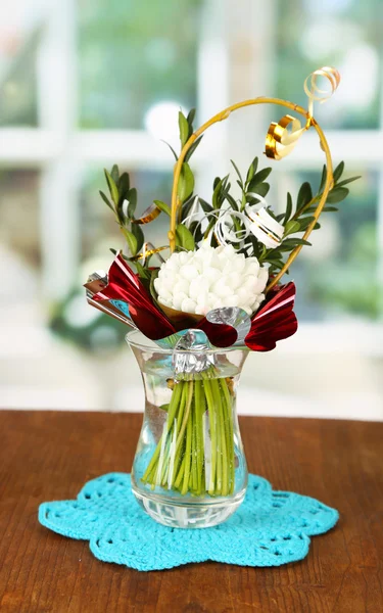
Input: Which is the longer object end to end, the stem bundle in water @ (x=196, y=440) or the bouquet @ (x=213, y=282)?
Options: the bouquet | the stem bundle in water
Output: the bouquet
Input: From where this photo was taken, how far away is the bouquet @ (x=213, y=282)?
Options: 938 mm | 598 mm
Output: 598 mm
Input: If you measured straight from the turquoise crochet doily @ (x=172, y=547) to the bouquet @ (x=213, y=282) with a ruler, what would you get?
Options: 231 mm | 146 mm | 92 mm | 58 mm
Output: 146 mm
Input: What is the longest dimension of the turquoise crochet doily @ (x=172, y=547)?
Options: 159 mm | 50 mm | 283 mm | 89 mm
Output: 159 mm
Input: Looking at the clear glass vase @ (x=188, y=435), how wide is it?
Options: 53 mm | 27 mm | 7 mm | 14 mm
Output: 53 mm
Input: How much length does the clear glass vase @ (x=188, y=435) have?
Options: 93 mm | 52 mm
Output: 93 mm
